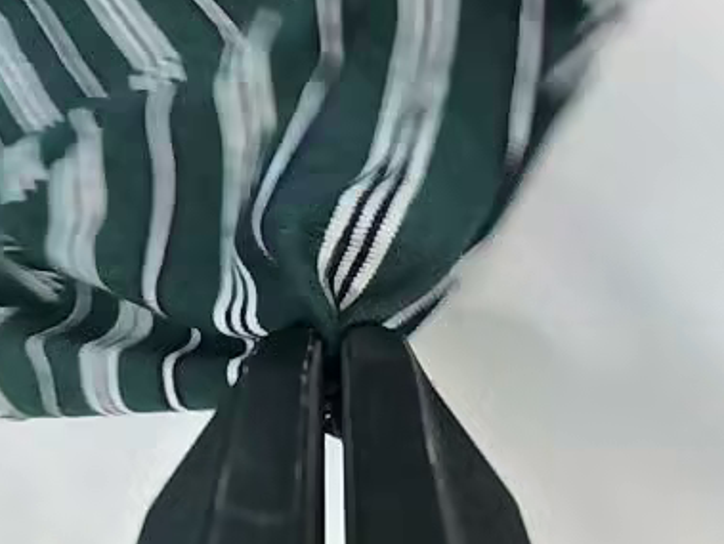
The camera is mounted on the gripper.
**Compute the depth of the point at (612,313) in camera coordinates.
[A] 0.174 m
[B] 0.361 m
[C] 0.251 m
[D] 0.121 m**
D

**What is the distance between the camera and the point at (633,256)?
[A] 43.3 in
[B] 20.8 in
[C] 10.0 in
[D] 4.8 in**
D

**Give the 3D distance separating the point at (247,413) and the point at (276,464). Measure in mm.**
8 mm

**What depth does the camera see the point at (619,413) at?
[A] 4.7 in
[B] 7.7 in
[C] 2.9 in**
A

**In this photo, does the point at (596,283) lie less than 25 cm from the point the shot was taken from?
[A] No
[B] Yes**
B

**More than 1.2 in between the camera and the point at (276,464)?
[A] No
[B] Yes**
B

